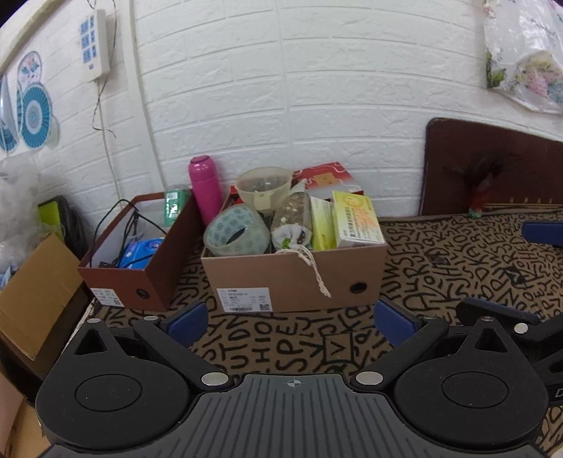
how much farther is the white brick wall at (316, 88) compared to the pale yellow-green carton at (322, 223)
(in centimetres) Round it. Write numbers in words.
Nine centimetres.
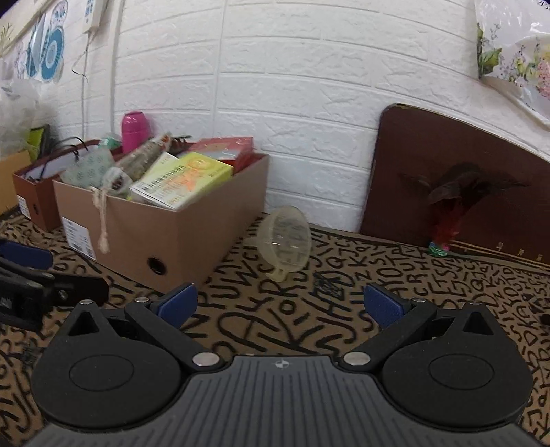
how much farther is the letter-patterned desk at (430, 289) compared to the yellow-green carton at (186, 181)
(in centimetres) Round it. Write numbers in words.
Six centimetres.
